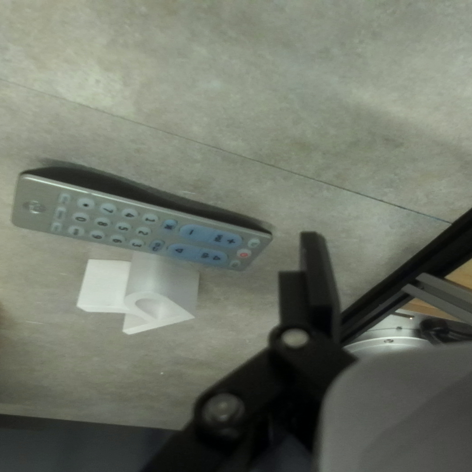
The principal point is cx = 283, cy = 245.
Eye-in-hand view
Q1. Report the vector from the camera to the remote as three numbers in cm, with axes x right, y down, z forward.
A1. [-11.5, -2.3, 26.5]

